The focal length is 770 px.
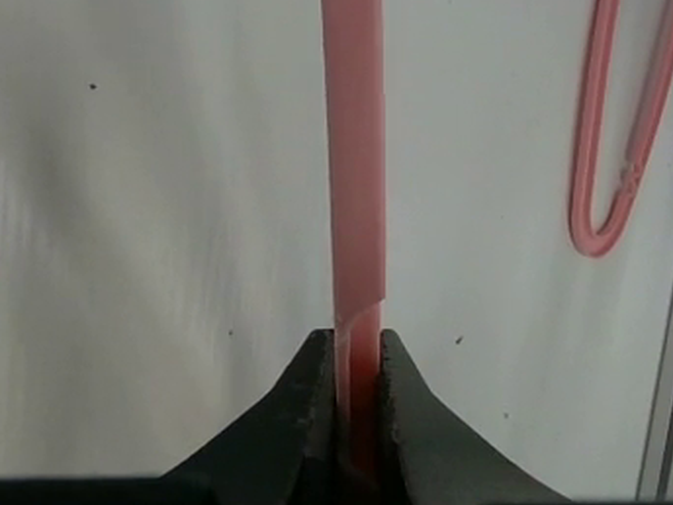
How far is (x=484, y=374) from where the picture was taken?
17.60 inches

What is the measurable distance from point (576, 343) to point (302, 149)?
0.294 m

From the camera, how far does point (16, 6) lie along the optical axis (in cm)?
23.0

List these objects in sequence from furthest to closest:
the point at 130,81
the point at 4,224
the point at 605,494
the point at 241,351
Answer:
the point at 605,494, the point at 241,351, the point at 130,81, the point at 4,224

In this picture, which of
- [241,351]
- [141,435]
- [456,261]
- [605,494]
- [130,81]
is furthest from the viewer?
[605,494]

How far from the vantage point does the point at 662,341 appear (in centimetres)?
64.3

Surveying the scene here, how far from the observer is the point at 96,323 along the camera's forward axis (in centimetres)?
26.4

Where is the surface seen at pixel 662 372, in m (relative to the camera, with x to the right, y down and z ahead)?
(0.278, 0.103, 0.646)

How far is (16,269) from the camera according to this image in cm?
24.1

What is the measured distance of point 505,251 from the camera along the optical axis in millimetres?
444

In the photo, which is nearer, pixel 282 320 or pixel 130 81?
pixel 130 81

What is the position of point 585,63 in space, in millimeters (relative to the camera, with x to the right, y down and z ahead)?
(158, -119, 479)

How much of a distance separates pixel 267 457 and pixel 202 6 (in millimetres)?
223

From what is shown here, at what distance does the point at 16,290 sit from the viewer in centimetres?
24.2

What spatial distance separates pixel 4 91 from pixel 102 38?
0.037 meters

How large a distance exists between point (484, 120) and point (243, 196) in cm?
16.7

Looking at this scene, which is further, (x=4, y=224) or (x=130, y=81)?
(x=130, y=81)

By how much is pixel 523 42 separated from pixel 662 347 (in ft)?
1.123

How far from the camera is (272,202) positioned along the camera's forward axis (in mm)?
312

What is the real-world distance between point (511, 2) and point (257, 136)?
0.191m

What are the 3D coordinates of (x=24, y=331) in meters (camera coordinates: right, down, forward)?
(-0.100, 0.025, 0.246)

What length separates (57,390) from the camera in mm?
257

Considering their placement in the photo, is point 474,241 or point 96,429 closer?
point 96,429
